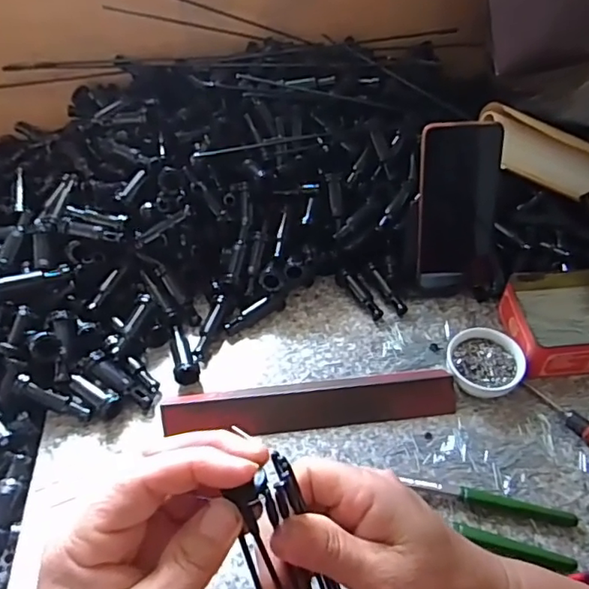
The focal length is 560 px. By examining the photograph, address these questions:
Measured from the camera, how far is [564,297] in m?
0.580

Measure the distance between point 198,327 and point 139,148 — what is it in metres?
0.194

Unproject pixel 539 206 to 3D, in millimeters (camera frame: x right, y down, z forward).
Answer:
(280, -98, 616)

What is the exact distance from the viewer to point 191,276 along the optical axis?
0.609 meters

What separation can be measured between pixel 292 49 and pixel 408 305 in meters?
0.324

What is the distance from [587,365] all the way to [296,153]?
1.243 feet

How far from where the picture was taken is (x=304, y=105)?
0.635 meters

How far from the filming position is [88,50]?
2.316 ft

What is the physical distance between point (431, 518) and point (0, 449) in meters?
0.398

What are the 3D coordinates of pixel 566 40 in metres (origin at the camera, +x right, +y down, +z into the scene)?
(0.290, -0.267, 0.587)

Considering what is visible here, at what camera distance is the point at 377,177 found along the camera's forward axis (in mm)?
635

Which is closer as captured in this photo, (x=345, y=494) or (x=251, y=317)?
(x=345, y=494)

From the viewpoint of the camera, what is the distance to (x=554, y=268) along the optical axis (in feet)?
1.877

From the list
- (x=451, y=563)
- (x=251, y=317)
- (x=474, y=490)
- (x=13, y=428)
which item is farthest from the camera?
(x=251, y=317)

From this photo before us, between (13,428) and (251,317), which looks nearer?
(13,428)

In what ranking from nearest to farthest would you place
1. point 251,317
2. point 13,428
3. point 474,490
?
point 474,490, point 13,428, point 251,317

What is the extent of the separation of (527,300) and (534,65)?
0.837ft

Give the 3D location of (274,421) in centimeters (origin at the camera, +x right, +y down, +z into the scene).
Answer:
(-1.5, 11.5, 50.0)

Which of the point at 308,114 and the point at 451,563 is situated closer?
the point at 451,563

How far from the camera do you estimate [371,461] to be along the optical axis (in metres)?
0.475

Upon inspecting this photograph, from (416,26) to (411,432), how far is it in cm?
50.0

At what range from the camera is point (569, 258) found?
57.0 cm

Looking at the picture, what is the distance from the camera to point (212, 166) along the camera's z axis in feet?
2.074
